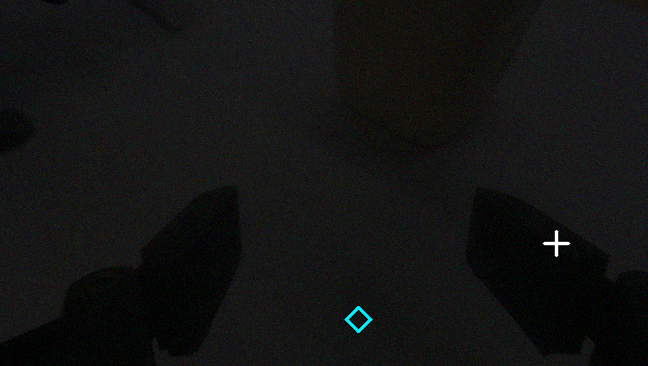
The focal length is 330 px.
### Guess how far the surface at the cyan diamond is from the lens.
144 mm

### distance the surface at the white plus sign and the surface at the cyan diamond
95 mm

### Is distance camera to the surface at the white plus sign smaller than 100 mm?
yes

